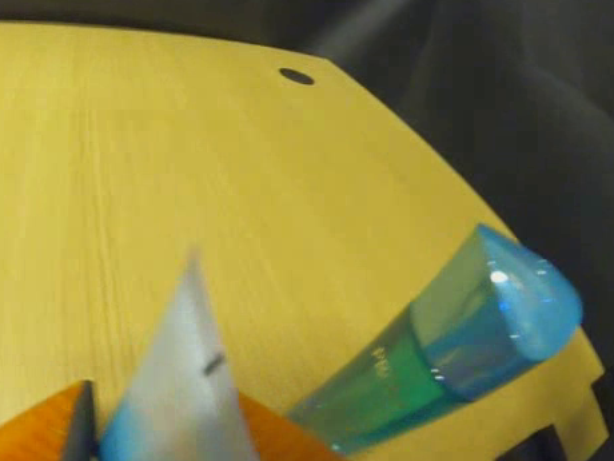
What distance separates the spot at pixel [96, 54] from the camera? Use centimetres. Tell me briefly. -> From the lens, the spot at pixel [96, 54] is about 42.0 cm away.
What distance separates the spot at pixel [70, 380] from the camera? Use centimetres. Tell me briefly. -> From the lens, the spot at pixel [70, 380] is about 15.4 cm away.
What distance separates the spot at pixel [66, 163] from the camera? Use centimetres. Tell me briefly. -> From the lens, the spot at pixel [66, 163] is about 25.8 cm away.
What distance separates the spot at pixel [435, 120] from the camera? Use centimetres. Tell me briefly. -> From the lens, the spot at pixel [435, 120] is about 83.7 cm away.
